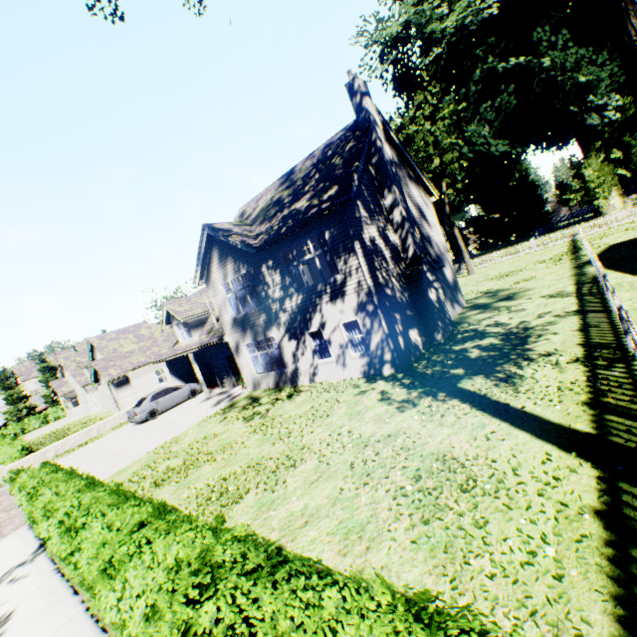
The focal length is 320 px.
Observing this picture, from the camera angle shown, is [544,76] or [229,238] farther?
[544,76]

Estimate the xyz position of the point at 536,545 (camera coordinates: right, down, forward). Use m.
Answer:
(2.81, 2.92, 4.09)

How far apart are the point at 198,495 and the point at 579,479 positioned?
8559 mm

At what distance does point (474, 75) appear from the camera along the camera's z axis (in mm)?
27344

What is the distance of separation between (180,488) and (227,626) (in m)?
8.06

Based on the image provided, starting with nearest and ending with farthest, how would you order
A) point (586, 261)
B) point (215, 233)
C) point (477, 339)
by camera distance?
point (477, 339) → point (215, 233) → point (586, 261)

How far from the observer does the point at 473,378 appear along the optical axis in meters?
9.53

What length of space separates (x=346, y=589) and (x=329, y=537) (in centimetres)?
333

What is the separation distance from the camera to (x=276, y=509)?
686cm

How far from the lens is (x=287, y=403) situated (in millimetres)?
13844

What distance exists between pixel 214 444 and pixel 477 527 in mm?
9988

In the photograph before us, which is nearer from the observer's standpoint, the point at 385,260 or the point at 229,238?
the point at 385,260

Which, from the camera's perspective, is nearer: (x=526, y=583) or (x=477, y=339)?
(x=526, y=583)

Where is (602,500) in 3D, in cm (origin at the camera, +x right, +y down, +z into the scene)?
(391, 250, 438)

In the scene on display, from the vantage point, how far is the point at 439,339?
14367 millimetres

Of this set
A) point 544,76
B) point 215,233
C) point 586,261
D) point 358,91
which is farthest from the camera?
point 544,76

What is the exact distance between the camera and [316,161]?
16.2 m

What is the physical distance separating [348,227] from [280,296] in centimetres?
499

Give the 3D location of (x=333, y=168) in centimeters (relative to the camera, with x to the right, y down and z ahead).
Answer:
(67, -647, 1377)

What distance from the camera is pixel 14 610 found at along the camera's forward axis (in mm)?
6598

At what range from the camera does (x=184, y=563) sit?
11.5 feet

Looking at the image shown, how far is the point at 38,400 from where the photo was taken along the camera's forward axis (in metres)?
70.6

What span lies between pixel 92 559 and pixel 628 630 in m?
6.44
